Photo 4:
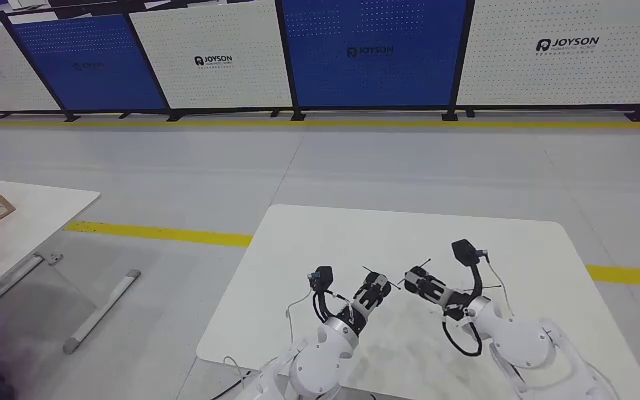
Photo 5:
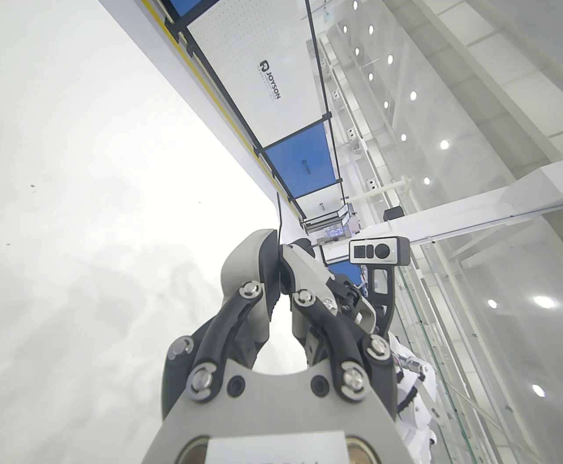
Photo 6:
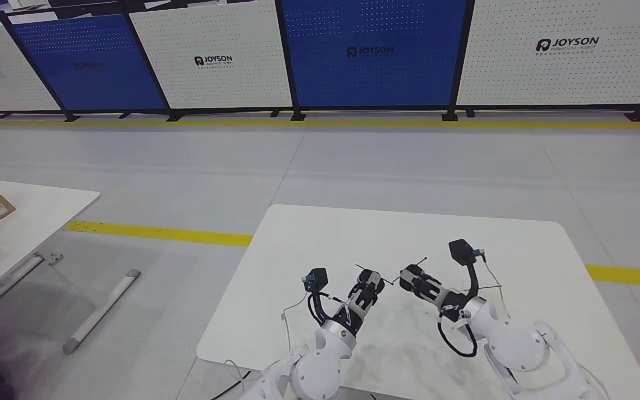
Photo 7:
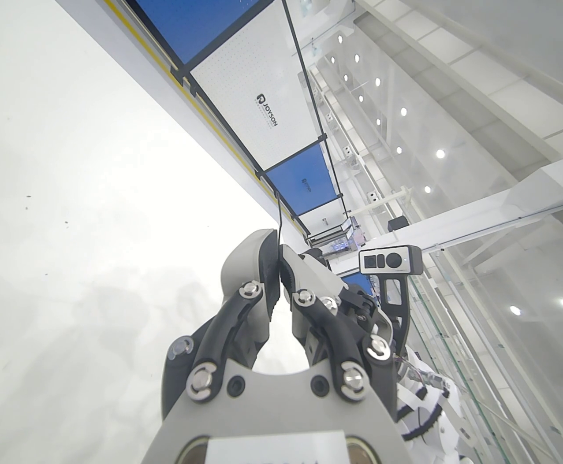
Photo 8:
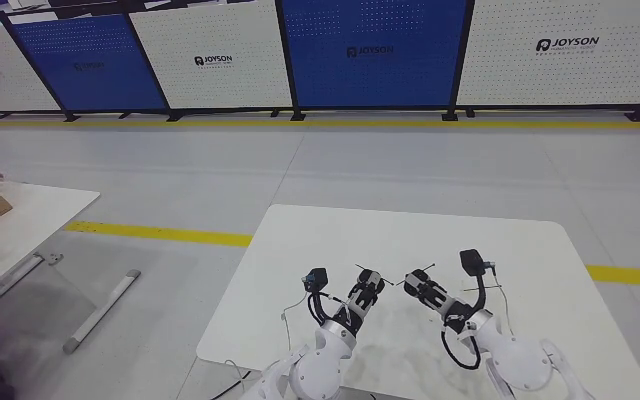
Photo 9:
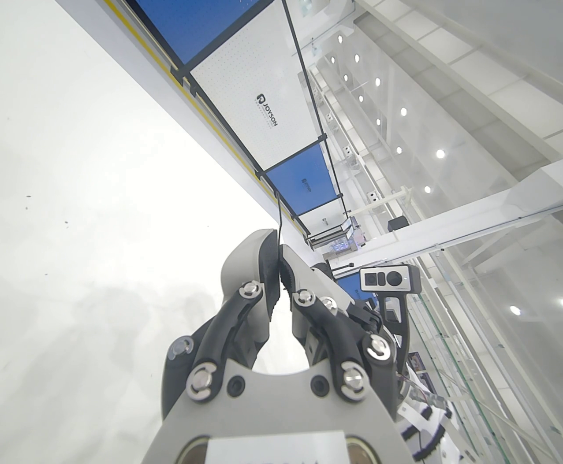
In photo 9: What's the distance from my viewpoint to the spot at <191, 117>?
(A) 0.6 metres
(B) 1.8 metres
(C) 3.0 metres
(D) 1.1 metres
(B)

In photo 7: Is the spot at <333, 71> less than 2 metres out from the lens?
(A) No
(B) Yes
(A)

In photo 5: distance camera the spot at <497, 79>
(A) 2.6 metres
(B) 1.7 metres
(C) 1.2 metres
(A)

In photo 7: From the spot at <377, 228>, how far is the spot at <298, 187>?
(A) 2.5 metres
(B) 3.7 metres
(A)

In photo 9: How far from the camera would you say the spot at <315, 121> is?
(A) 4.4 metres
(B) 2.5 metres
(B)

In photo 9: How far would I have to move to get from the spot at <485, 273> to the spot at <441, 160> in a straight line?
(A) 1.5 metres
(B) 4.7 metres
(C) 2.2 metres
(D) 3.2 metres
(C)

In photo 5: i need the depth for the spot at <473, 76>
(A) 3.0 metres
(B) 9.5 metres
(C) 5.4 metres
(A)

